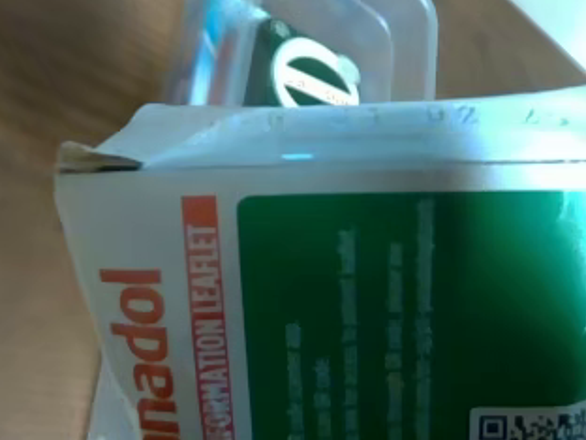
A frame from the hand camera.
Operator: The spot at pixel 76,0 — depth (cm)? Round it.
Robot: 34 cm
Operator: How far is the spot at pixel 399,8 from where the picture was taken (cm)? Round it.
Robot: 36 cm
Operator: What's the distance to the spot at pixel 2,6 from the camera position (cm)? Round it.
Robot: 32 cm
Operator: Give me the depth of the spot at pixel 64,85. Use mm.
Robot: 328 mm
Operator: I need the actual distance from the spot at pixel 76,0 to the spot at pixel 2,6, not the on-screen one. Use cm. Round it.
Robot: 4 cm
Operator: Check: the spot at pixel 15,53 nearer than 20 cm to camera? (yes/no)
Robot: No
